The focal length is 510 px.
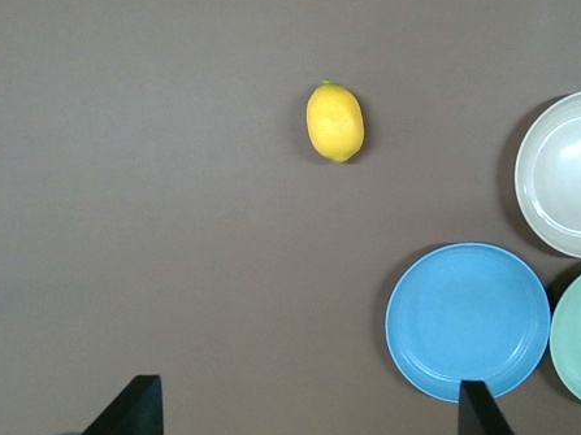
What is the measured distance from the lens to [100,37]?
622mm

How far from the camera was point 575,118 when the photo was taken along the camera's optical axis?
557 mm

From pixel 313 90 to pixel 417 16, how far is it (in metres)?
0.15

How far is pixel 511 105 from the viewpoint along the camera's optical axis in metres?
0.57

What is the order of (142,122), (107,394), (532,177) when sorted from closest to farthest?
(532,177)
(142,122)
(107,394)

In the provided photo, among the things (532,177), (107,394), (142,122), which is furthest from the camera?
(107,394)

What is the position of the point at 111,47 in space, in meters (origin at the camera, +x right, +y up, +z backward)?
(-0.212, 0.203, -0.622)

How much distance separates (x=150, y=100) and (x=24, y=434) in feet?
1.51

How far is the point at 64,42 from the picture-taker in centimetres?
62.8

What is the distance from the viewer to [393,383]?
0.62m

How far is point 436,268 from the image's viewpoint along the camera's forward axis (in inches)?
23.36

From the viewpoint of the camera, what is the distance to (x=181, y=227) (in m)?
0.63

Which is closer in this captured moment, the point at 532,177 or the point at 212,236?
the point at 532,177

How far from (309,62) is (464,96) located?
0.617 ft

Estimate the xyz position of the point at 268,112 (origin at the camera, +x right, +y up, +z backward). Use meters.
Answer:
(-0.025, 0.126, -0.608)

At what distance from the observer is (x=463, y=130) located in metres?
0.58

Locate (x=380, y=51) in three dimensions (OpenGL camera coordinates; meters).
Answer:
(0.107, 0.197, -0.586)

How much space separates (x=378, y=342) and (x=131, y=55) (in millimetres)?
459

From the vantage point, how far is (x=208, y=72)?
61.2cm

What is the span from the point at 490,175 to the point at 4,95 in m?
0.59

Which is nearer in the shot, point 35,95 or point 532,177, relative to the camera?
point 532,177

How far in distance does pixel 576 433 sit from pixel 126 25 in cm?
74.9
